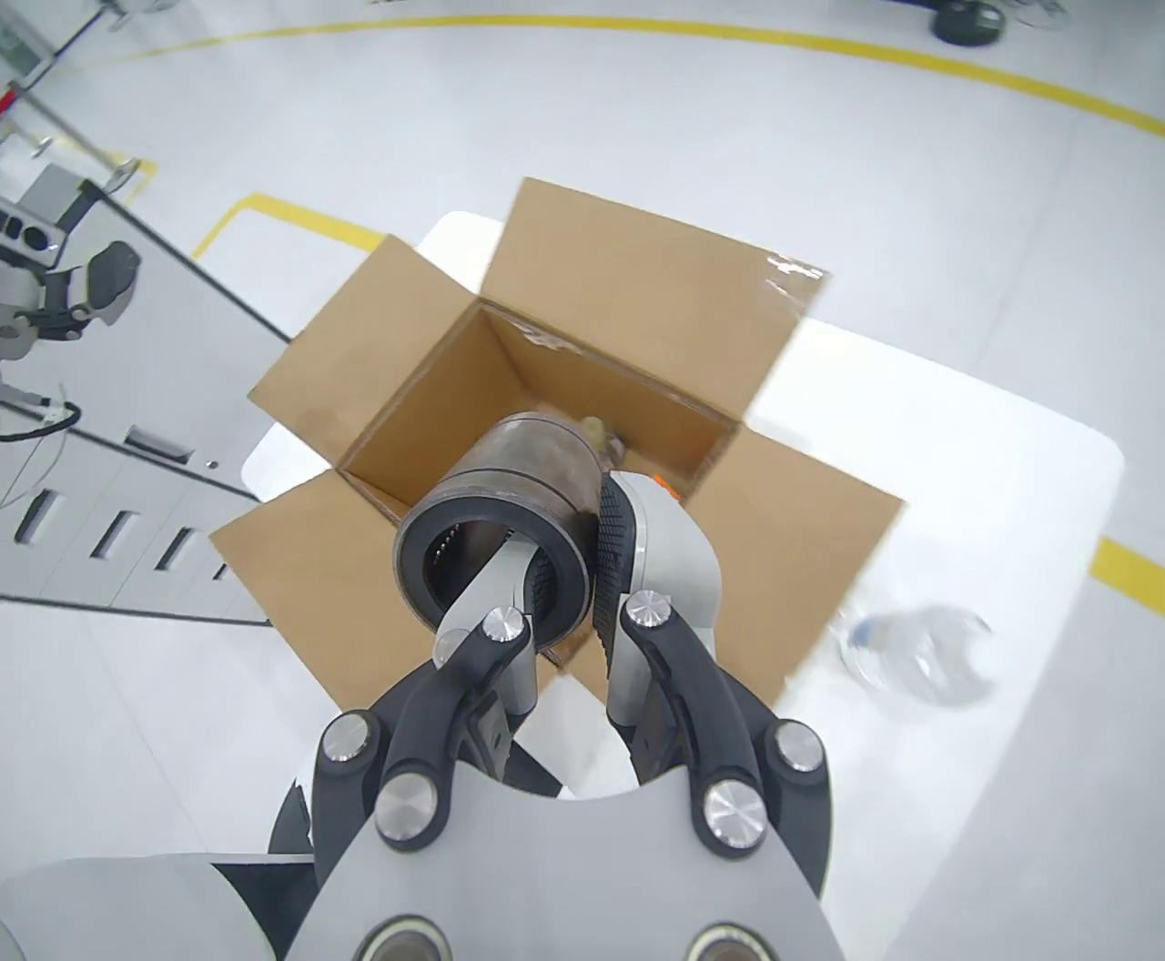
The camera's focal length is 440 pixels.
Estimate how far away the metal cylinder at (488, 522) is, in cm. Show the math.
Physical size ≈ 4.7 cm
Edges: (411, 509), (595, 540)
Size in pixels = √((595 − 411)² + (540 − 509)²) = 187 px
Depth = focal length × physical size / size in pixels = 440 × 4.7 / 187 = 11.1 cm
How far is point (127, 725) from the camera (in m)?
1.21
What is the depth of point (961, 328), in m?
1.05
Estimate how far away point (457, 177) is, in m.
1.76
